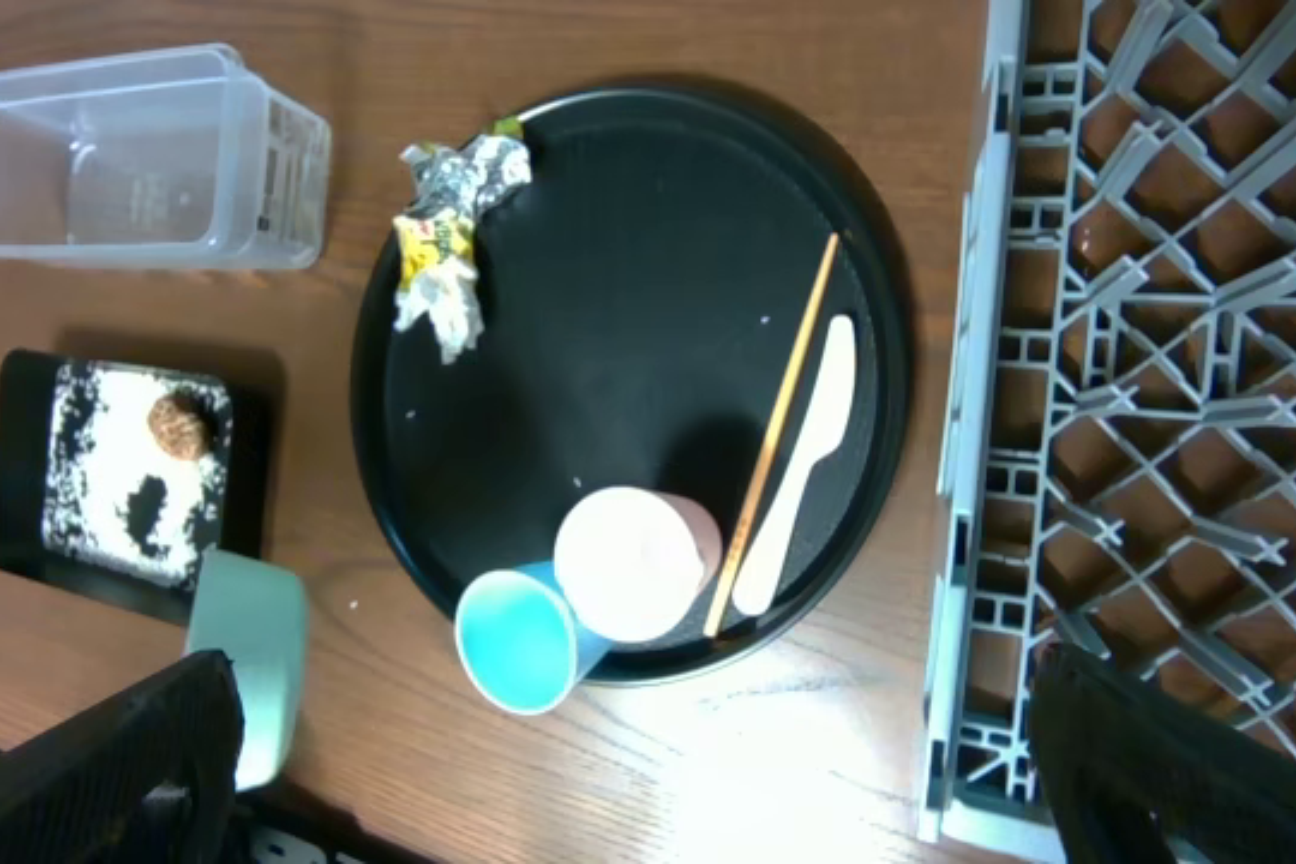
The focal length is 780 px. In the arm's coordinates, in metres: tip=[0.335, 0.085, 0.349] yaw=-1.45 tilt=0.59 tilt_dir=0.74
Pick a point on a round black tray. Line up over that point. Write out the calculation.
Round black tray: at (649, 253)
Spot straight below the gripper: (870, 519)
Error right in the image ≈ -0.129 m
Error up in the image ≈ 0.158 m
Image right, in the arm's axes = (cos(yaw), sin(yaw)) = (cos(-1.45), sin(-1.45)) = (0.121, -0.993)
Image up, in the arm's axes = (-sin(yaw), cos(yaw)) = (0.993, 0.121)
Move = error right × image right + error up × image up = -0.129 × (0.121, -0.993) + 0.158 × (0.993, 0.121) = (0.141, 0.147) m
Target = tip + move = (0.335, 0.085) + (0.141, 0.147) = (0.476, 0.232) m
Length of the move = √(0.141² + 0.147²) = 0.204 m
Lined up before moving (within 0.02 m)? 0.204 ≥ 0.02, so no
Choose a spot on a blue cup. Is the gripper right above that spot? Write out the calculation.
Blue cup: at (531, 651)
Spot straight below the gripper: (870, 519)
Error right in the image ≈ -0.173 m
Error up in the image ≈ -0.074 m
Image right, in the arm's axes = (cos(yaw), sin(yaw)) = (cos(-1.45), sin(-1.45)) = (0.121, -0.993)
Image up, in the arm's axes = (-sin(yaw), cos(yaw)) = (0.993, 0.121)
Move = error right × image right + error up × image up = -0.173 × (0.121, -0.993) + (-0.074) × (0.993, 0.121) = (-0.094, 0.163) m
Target = tip + move = (0.335, 0.085) + (-0.094, 0.163) = (0.241, 0.248) m
Length of the move = √((-0.094)² + 0.163²) = 0.188 m
Lined up (within 0.02 m)? 0.188 ≥ 0.02, so no
